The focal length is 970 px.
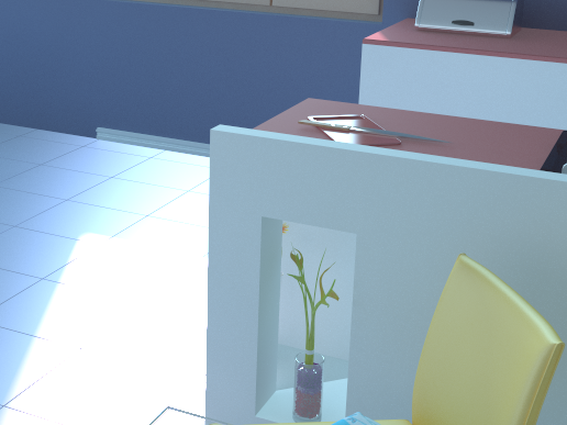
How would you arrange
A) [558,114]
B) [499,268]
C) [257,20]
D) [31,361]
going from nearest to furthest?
[499,268], [31,361], [558,114], [257,20]

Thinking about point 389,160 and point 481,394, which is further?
point 389,160

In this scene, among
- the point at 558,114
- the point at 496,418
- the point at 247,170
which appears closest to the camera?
the point at 496,418

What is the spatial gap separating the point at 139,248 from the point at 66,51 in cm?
168

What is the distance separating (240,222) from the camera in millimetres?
2160

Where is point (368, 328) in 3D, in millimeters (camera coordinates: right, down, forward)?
(179, 246, 2117)

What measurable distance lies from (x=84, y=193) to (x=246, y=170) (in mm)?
2133

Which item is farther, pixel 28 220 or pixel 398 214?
pixel 28 220

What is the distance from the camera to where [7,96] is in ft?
16.6

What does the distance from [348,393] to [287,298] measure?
0.46 meters

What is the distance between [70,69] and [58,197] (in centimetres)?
104

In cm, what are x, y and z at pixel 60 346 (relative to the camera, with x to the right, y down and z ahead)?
(-65, 39, 283)

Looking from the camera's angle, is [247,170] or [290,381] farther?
[290,381]

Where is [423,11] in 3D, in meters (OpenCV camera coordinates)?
(0.54, -0.78, 3.78)

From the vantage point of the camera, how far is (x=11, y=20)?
4898 mm

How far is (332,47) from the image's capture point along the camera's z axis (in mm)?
4281

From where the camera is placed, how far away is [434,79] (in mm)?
3537

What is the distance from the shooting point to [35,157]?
15.0 ft

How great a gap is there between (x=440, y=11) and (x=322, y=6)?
695 mm

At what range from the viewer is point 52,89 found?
4.93 metres

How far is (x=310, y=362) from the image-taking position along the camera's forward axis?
88.5 inches

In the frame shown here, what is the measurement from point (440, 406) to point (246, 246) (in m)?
0.61

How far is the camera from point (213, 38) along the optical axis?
449 cm
